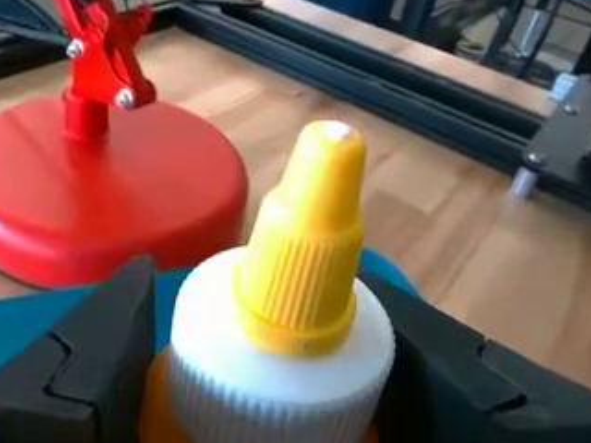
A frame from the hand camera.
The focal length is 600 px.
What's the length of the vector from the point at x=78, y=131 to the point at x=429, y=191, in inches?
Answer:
8.5
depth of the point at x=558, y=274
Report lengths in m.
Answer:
0.349
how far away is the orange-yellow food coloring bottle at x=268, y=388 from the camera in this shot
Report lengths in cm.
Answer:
6.9
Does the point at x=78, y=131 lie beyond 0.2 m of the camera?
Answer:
yes
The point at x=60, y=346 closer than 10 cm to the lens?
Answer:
yes
